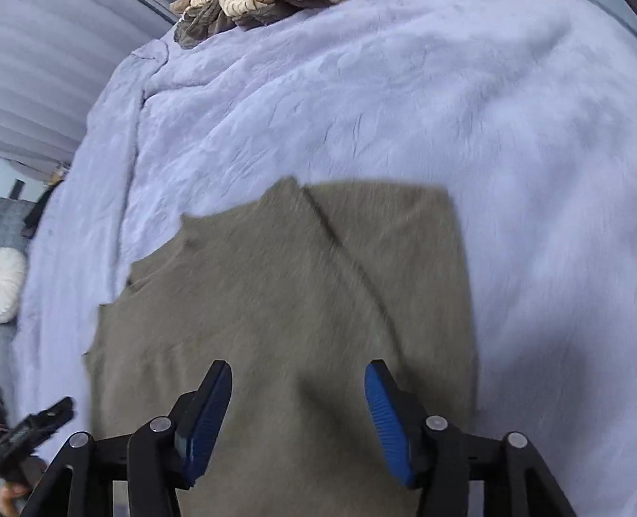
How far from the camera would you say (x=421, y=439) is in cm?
6.7

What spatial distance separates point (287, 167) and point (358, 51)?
12.7 centimetres

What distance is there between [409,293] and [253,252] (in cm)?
12.2

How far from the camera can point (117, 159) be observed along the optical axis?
498 mm

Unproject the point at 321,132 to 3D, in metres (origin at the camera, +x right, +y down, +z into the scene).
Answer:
(0.004, -0.099, 0.216)

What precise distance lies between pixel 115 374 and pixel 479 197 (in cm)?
42.0

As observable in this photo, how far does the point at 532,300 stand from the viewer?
0.124m

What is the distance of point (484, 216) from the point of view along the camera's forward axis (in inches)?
5.88

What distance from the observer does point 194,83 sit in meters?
0.403

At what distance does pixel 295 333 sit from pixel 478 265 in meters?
0.122

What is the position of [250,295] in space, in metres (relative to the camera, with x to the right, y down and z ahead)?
(-0.051, 0.027, 0.216)

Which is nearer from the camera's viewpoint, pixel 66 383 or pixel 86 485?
pixel 86 485

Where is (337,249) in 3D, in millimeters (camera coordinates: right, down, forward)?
(12, -6, 188)

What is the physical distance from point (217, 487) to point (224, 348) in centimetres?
12.8

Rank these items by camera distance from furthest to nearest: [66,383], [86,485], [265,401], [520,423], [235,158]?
[66,383] > [235,158] > [265,401] > [520,423] > [86,485]

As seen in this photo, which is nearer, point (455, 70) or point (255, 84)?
point (455, 70)

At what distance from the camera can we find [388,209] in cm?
17.4

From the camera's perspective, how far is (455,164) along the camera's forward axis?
0.163m

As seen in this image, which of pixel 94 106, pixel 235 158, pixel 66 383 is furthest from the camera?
pixel 94 106

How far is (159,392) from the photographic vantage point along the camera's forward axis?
0.240 meters

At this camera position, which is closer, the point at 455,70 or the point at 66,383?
the point at 455,70

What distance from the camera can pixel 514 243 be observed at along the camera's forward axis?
0.137 meters

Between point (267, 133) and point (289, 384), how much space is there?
0.676ft
